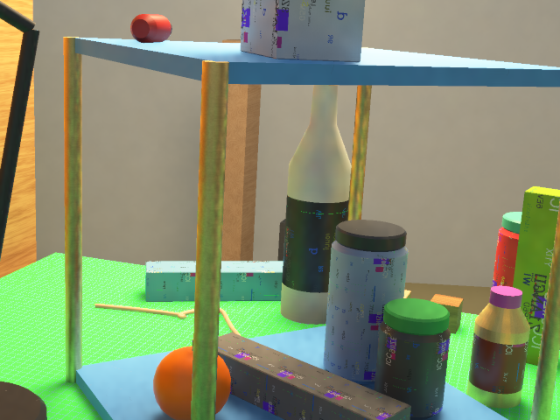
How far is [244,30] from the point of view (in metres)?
0.624

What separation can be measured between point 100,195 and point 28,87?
11.778 feet

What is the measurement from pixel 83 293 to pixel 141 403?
0.345m

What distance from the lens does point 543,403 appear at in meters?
0.701

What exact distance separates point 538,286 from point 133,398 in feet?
1.456

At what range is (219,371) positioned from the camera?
0.695 meters

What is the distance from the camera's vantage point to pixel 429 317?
717mm

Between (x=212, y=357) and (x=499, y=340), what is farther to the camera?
(x=499, y=340)

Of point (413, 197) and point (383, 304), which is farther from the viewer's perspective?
point (413, 197)

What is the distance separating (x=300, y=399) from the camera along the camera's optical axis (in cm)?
70.6

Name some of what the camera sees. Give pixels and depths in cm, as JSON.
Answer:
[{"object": "plug", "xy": [150, 28], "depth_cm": 68.3}, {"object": "bottle", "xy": [499, 350], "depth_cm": 78.5}]

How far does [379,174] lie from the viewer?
13.526 ft

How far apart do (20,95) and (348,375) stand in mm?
398

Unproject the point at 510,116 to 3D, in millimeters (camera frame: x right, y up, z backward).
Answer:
(1135, 459, -4047)

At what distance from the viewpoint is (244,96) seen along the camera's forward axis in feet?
9.073

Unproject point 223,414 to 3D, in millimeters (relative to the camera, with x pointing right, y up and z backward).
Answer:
(-50, -181, -727)

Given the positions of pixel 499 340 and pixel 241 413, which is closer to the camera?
pixel 241 413

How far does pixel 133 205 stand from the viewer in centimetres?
417.7
